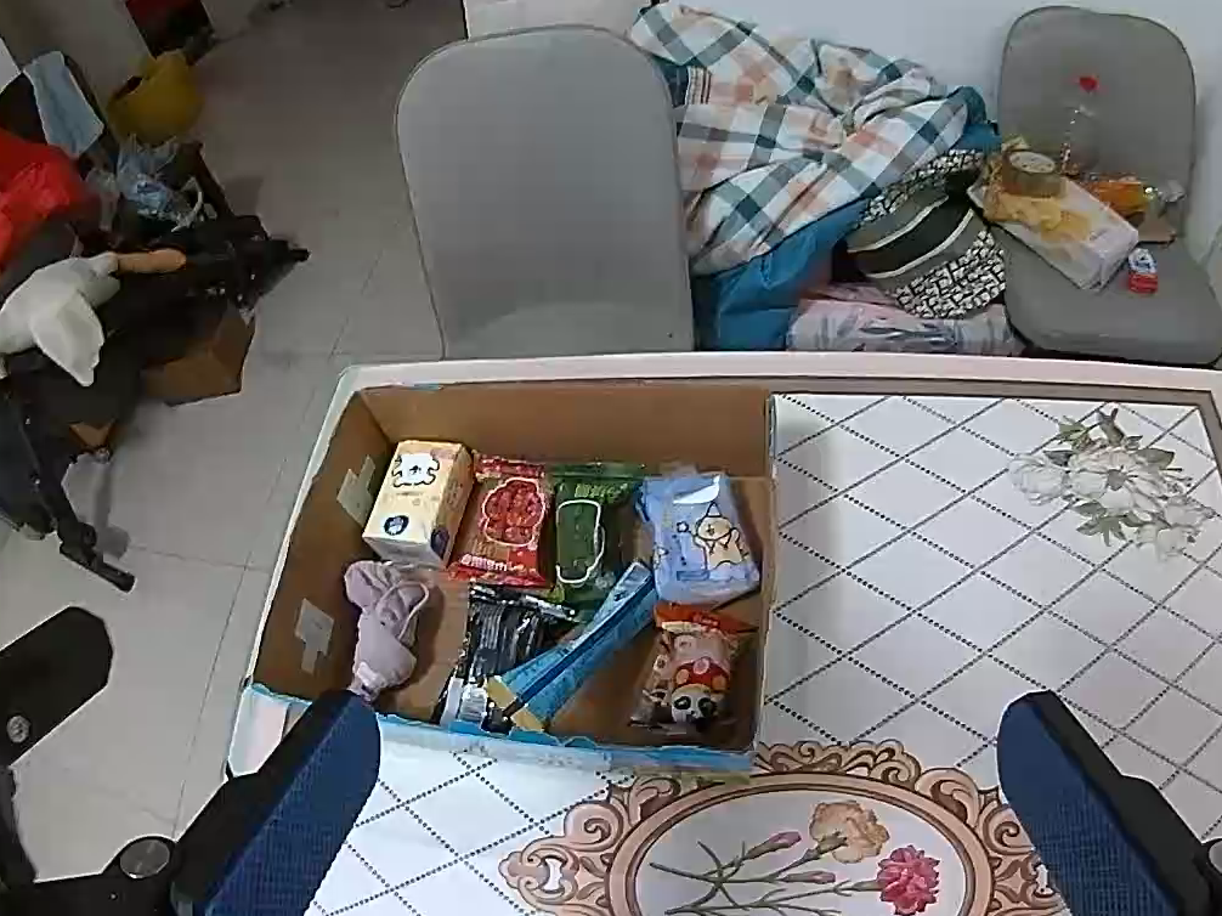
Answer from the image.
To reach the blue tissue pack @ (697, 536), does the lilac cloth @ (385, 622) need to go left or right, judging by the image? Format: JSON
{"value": "right"}
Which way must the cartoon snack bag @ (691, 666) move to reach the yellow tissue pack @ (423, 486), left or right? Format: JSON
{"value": "left"}
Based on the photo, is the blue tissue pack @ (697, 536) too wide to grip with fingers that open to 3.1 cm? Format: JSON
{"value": true}
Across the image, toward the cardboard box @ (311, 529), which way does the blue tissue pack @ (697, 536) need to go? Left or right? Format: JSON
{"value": "left"}
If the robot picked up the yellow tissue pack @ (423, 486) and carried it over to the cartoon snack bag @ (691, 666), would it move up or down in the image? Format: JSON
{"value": "down"}
